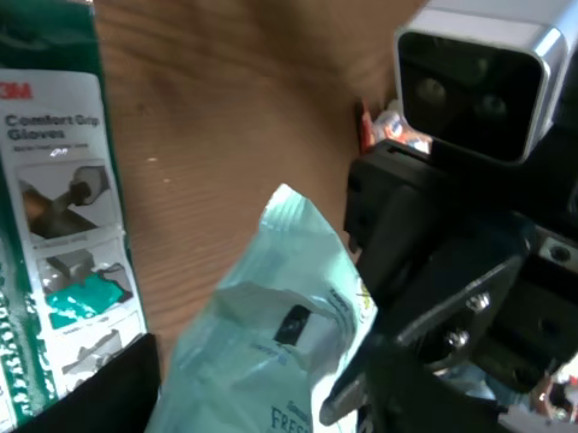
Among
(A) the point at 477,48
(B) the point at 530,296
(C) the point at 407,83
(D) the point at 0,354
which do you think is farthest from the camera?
(D) the point at 0,354

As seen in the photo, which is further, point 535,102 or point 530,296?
point 530,296

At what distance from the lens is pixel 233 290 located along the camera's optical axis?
0.305ft

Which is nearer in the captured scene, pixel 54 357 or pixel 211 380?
pixel 211 380

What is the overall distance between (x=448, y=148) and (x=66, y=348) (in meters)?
0.208

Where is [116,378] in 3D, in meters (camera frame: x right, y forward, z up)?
(-0.031, 0.068, -0.029)

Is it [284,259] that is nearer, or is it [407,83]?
[284,259]

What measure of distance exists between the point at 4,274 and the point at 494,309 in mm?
211

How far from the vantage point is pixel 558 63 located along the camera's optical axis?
96 mm

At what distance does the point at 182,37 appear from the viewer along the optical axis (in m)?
0.281

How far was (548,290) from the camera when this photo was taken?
14.3cm

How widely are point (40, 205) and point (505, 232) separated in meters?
0.206

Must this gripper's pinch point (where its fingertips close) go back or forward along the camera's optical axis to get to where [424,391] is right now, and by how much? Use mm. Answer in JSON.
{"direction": "back", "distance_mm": 28}

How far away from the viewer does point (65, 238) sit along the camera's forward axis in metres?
0.201

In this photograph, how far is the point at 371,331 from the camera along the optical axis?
0.113m

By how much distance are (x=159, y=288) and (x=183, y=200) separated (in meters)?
0.065

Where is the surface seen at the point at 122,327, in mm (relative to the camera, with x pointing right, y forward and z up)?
(-99, 225, -66)

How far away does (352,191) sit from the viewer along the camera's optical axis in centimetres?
16.6

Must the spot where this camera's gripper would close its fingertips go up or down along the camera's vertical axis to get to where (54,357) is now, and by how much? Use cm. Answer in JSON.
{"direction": "down", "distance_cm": 4.0}

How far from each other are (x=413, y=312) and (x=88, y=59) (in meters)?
0.220

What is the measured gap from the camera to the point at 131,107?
0.247 metres

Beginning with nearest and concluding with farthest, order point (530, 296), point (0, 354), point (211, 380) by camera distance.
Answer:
point (211, 380) < point (530, 296) < point (0, 354)

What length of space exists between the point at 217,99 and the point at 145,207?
0.110 m

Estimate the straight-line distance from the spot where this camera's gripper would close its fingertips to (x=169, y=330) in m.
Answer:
0.198

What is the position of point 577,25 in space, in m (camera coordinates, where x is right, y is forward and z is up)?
(0.066, 0.094, 0.044)

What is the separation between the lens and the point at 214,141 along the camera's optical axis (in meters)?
0.307

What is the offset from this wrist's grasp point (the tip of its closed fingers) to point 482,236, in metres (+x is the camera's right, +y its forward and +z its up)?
(0.068, 0.032, 0.028)
